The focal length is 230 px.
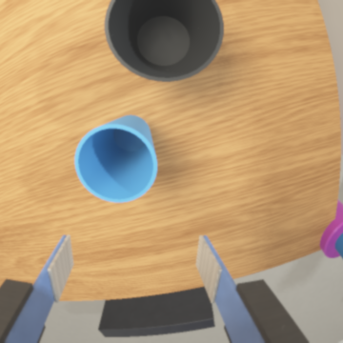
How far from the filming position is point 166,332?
112.0cm

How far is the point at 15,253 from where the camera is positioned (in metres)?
0.347

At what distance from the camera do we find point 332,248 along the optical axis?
33.9 centimetres

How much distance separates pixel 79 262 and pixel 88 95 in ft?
0.889

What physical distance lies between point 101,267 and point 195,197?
19.9 centimetres

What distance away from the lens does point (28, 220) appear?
0.317m

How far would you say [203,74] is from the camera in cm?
24.7

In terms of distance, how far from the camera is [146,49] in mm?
230

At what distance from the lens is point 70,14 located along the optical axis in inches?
8.25

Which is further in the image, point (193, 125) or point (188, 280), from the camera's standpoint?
point (188, 280)

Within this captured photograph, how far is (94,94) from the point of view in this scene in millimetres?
250

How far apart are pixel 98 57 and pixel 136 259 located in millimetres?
294

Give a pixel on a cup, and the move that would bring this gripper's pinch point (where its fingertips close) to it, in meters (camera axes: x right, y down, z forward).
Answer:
(117, 159), offset (-0.036, -0.064, 0.109)

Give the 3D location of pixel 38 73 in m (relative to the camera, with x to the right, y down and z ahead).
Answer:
(-0.158, -0.121, 0.234)

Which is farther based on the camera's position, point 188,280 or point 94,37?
point 188,280

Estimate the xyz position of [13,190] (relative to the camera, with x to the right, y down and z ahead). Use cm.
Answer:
(-23.6, 2.9, 29.5)

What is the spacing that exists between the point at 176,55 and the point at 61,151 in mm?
184
